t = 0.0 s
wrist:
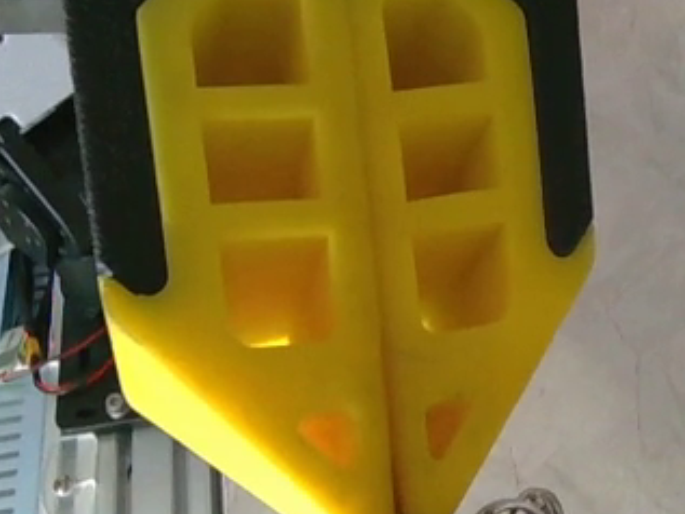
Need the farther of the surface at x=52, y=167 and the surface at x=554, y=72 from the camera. the surface at x=52, y=167
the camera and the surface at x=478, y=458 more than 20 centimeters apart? no
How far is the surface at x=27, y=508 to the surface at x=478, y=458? around 41.6 centimeters
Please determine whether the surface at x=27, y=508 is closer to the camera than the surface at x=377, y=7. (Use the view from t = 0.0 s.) no
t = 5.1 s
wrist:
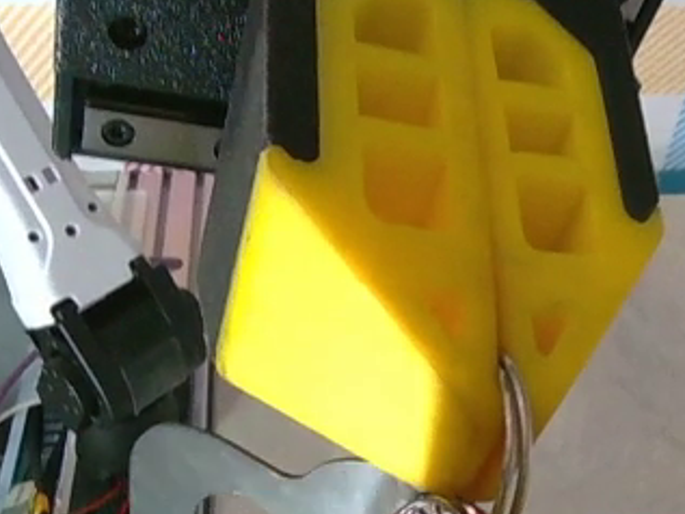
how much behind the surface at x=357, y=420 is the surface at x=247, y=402 around 49.7 centimeters
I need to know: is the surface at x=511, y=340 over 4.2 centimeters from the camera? yes
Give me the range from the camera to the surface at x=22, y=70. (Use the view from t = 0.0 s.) around 39.3 centimeters
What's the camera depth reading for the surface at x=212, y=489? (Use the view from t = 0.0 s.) around 44.0 centimeters
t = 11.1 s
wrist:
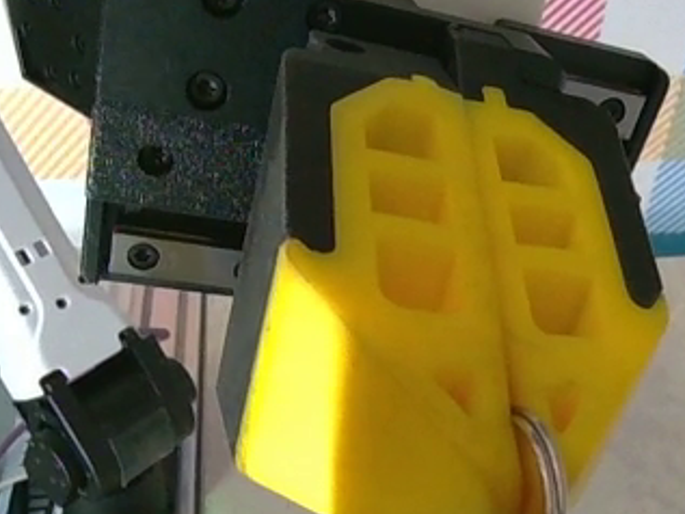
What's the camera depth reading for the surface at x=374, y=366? around 8.8 centimeters
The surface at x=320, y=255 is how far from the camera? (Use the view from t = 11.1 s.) around 9.4 centimeters
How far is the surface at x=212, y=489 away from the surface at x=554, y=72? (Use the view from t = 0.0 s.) around 38.9 centimeters
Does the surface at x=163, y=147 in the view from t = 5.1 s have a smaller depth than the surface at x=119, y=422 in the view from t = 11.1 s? yes
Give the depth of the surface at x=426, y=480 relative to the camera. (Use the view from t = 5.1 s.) around 9.0 centimeters
